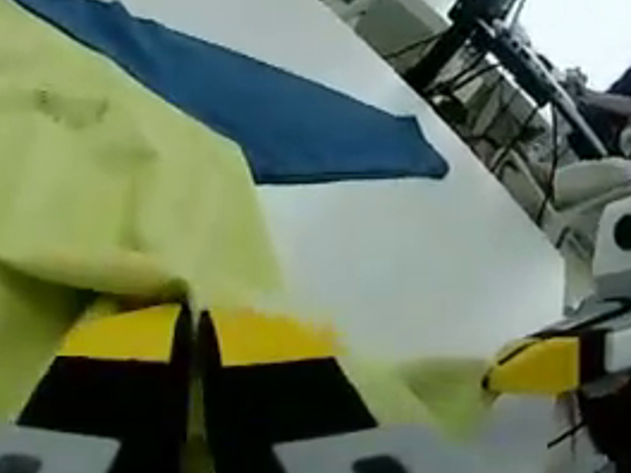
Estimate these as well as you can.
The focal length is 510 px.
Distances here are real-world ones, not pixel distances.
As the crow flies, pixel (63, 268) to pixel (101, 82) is 0.142 m.
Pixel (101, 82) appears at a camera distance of 0.235 m.
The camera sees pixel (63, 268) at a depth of 0.132 m.
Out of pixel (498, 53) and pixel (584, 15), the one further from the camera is pixel (584, 15).
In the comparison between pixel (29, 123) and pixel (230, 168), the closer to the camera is pixel (29, 123).
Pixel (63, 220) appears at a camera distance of 0.172 m.
